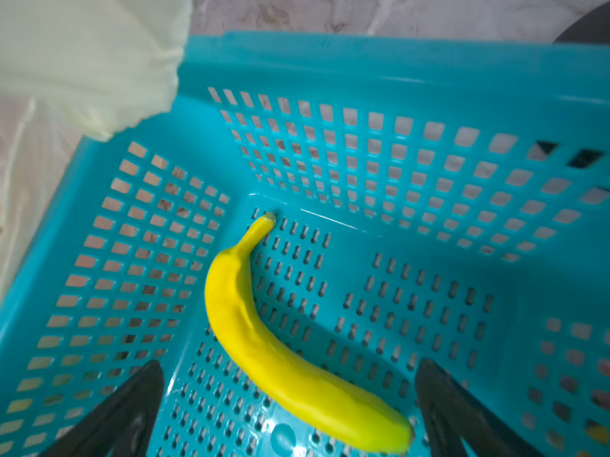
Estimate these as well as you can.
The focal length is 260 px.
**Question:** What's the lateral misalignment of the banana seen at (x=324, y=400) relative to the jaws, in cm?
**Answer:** Right: 1.9 cm.

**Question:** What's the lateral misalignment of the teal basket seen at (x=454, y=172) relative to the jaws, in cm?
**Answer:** Right: 6.8 cm.

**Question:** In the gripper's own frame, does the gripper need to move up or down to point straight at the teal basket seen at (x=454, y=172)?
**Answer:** Up.

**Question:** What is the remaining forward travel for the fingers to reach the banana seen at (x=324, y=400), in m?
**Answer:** 0.019 m.

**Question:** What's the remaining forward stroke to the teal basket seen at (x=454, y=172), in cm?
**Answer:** 4.0 cm.

